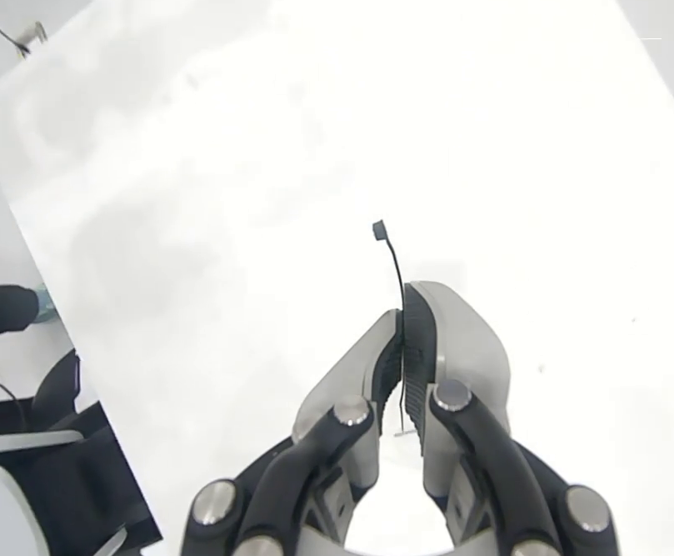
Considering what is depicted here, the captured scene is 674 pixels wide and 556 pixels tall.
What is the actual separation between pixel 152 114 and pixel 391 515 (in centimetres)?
44.3

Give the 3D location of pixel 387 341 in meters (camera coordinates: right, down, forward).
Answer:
(0.016, 0.019, 0.107)

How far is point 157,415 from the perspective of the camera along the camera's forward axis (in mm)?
400

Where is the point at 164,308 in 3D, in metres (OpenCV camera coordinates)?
(-0.165, 0.033, 0.402)

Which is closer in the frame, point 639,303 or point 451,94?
point 639,303

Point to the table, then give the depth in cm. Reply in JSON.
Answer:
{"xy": [586, 186], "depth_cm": 27.2}

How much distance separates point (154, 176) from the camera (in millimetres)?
410

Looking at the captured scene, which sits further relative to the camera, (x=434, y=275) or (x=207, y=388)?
(x=207, y=388)

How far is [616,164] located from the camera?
265mm

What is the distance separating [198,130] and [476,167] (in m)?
0.266

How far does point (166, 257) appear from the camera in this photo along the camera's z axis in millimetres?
403

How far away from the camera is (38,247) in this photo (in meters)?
0.457

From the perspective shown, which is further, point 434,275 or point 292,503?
point 434,275

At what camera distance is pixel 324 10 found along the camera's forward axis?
0.356m

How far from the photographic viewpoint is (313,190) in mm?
352

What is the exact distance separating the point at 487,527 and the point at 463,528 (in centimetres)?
1.4

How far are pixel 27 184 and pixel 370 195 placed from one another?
37.4 centimetres

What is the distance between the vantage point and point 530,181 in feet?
0.942
